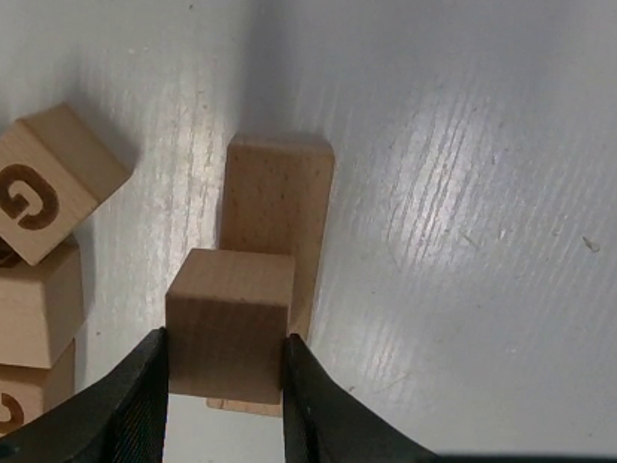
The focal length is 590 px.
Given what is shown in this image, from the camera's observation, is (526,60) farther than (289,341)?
Yes

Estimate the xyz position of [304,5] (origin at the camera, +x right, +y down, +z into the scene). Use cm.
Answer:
(-0.1, -6.0, 16.0)

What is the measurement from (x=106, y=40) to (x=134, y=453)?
128 millimetres

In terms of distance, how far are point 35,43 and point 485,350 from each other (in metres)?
0.17

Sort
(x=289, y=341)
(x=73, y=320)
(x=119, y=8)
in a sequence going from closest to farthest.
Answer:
(x=289, y=341) → (x=119, y=8) → (x=73, y=320)

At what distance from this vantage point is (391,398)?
8.04 inches

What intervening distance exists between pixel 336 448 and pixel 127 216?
0.13 metres

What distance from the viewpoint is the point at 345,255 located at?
0.608 ft

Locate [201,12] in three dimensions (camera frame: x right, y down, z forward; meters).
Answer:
(-0.029, -0.059, 0.161)

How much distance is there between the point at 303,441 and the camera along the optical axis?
0.258 feet

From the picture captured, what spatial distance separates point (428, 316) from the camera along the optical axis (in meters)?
0.19

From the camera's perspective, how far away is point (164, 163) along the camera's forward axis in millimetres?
175

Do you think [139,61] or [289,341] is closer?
[289,341]

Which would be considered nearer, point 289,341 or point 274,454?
point 274,454

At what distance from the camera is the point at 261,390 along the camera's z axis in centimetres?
14.3

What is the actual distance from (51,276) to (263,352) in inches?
2.78

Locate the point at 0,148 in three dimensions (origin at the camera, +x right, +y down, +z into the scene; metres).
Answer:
(-0.079, -0.022, 0.144)

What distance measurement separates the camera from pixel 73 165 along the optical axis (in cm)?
15.0

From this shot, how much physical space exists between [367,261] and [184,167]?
6.4cm

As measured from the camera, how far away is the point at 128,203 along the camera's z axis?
17.9 centimetres

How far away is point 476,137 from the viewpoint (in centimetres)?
17.3

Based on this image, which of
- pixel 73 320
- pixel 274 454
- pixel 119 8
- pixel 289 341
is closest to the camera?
pixel 274 454

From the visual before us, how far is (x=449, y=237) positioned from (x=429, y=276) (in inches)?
0.54
